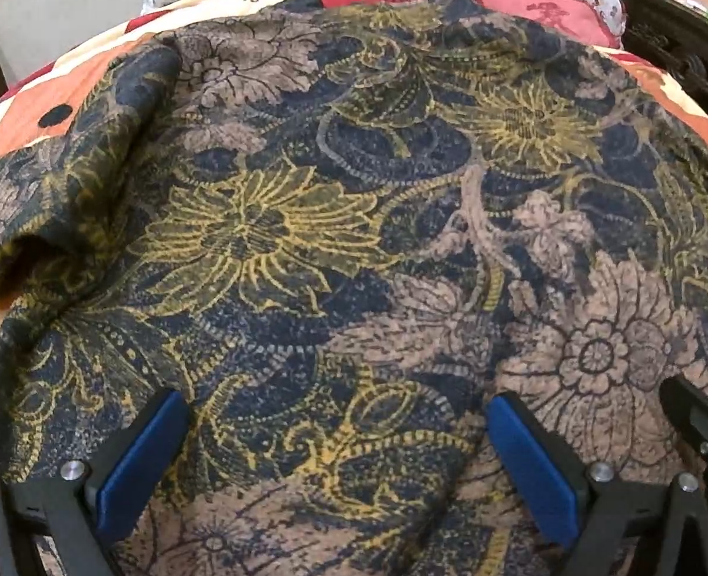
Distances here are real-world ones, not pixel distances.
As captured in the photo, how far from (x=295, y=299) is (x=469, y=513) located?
87 millimetres

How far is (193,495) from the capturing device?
82mm

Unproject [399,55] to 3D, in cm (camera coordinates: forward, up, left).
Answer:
(19.1, 14.5, -3.0)

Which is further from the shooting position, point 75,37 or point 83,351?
point 75,37

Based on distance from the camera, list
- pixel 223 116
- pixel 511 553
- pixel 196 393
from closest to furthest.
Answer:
pixel 511 553, pixel 196 393, pixel 223 116

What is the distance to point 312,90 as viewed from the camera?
0.18m

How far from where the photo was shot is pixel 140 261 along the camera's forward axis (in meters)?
0.13

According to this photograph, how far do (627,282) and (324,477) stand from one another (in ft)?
0.47

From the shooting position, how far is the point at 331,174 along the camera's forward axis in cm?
15.7

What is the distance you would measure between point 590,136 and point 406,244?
15.7 cm

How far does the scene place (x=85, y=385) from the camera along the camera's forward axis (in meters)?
0.10

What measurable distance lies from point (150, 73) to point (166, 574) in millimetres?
224

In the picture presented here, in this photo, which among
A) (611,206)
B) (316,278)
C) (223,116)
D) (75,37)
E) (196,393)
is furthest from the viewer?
(75,37)

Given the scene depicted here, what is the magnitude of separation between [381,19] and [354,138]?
118 millimetres

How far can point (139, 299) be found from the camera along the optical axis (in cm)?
11.8

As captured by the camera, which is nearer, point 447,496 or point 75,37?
point 447,496

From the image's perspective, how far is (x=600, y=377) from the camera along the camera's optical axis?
101 mm

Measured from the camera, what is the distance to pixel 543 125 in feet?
0.59

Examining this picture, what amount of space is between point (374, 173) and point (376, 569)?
0.495 ft

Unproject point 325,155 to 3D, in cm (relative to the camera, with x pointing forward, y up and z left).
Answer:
(16.3, 6.3, 1.3)

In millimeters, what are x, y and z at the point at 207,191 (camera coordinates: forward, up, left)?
(152, 44, 67)

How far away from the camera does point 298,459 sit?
9.0cm

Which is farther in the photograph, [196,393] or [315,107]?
[315,107]
